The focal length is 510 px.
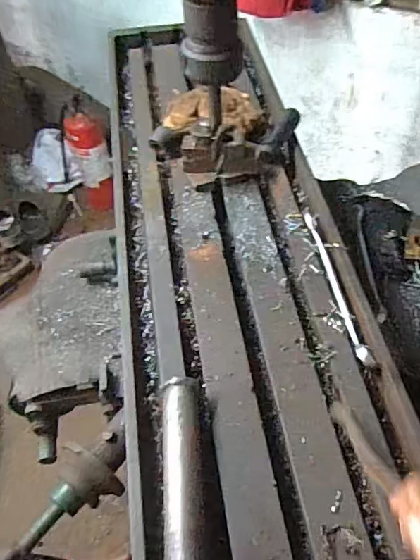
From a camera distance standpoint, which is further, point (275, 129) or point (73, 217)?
point (73, 217)

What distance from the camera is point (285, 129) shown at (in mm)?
733

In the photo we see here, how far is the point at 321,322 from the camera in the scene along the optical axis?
53.9 cm

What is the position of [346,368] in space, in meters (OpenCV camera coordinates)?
(0.135, 0.087, 0.499)

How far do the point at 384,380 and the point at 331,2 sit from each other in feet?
4.652

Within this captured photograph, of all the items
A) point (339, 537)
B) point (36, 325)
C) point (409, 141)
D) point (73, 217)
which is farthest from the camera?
point (73, 217)

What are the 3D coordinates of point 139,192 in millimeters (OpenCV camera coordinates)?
(-97, -120, 722)

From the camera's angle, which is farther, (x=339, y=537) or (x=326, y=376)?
(x=326, y=376)

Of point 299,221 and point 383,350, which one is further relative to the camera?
point 299,221

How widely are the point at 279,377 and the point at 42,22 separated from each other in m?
2.224

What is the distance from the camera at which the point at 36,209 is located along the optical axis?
214.2cm

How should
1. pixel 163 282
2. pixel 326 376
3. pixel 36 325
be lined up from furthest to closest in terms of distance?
pixel 36 325, pixel 163 282, pixel 326 376

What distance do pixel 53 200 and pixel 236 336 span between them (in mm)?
1831

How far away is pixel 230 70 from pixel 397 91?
1326 mm

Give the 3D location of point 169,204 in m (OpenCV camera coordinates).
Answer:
(-0.052, -0.097, 0.679)

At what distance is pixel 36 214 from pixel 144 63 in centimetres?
134.9

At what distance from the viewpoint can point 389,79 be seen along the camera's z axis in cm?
162.8

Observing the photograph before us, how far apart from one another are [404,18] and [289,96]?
0.443 metres

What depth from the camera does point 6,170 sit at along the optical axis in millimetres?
2203

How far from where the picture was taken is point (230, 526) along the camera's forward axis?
0.413 metres

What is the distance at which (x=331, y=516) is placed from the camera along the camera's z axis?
0.408 meters

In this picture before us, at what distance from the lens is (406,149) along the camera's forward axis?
1734mm

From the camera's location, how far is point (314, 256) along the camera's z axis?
600mm
